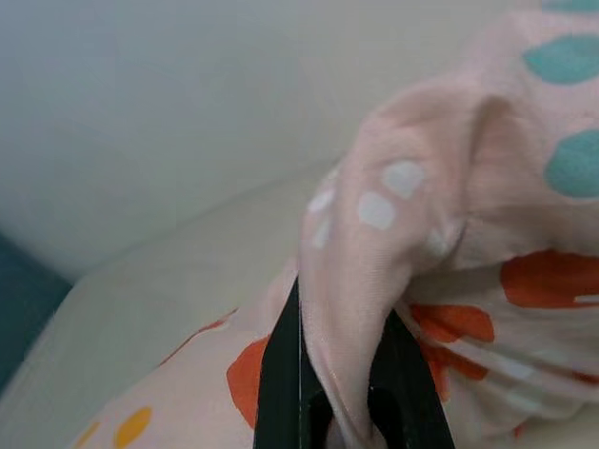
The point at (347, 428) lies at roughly 6 cm from the camera.
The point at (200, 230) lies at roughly 86 cm from the camera.
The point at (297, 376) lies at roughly 7 cm from the camera.
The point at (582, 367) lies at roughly 10 cm from the camera.
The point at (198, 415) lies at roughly 10 cm from the camera.
